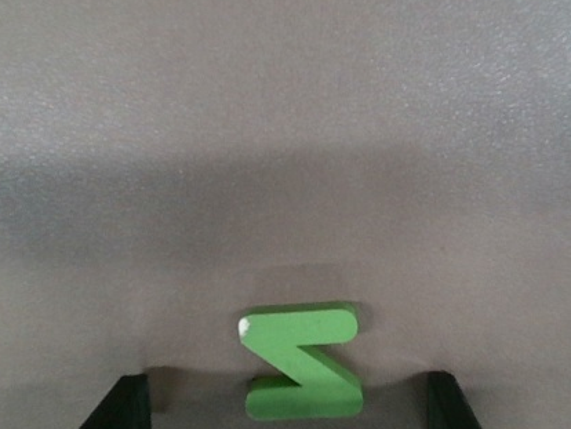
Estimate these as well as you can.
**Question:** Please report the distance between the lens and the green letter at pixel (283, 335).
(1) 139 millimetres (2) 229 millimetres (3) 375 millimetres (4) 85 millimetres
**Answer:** (1)

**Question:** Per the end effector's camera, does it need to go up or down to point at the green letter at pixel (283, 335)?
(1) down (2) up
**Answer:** (2)

